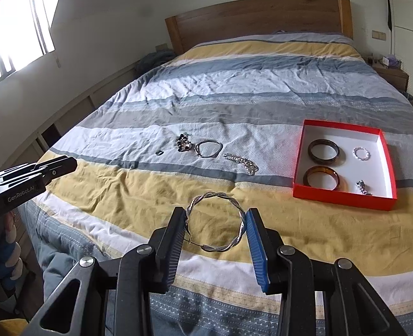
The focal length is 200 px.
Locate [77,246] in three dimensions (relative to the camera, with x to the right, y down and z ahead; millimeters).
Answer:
(-269, 162, 316)

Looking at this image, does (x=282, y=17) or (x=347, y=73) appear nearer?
(x=347, y=73)

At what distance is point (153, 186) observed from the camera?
0.430 metres

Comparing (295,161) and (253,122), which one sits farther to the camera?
(253,122)

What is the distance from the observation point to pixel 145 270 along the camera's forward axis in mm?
69

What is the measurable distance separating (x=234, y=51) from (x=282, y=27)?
24.14 inches

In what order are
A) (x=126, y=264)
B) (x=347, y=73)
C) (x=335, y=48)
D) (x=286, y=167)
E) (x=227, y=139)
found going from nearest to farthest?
1. (x=126, y=264)
2. (x=286, y=167)
3. (x=227, y=139)
4. (x=347, y=73)
5. (x=335, y=48)

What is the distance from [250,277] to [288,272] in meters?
0.210

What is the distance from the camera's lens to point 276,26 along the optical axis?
135.1 cm

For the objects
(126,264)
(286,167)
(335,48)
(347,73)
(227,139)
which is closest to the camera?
(126,264)

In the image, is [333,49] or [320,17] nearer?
[333,49]

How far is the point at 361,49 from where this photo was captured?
116.5 centimetres

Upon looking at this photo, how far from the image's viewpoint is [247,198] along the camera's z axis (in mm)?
344

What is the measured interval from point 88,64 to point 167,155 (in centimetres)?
164.5

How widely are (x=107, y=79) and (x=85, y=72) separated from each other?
0.905 ft

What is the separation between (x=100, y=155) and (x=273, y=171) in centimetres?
55.5

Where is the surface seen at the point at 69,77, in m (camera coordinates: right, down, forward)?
(-1.206, -0.769, 1.267)

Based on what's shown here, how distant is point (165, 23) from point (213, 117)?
1.816 m

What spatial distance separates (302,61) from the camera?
3.108 feet

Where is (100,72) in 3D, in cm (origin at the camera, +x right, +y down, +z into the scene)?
(-105.9, -92.5, 156.4)

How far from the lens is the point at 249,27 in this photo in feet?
4.774

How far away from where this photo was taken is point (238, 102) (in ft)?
2.183

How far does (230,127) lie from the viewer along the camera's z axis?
0.535 meters
